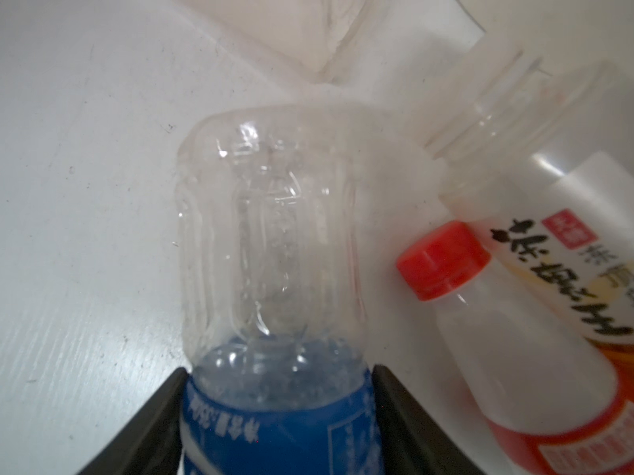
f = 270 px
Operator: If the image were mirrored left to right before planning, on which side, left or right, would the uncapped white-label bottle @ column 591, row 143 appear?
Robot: left
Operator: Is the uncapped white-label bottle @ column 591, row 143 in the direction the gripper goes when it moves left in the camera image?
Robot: no
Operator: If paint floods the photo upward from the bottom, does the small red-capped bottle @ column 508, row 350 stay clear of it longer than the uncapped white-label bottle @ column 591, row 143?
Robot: no
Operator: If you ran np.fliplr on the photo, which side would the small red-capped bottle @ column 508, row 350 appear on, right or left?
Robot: left
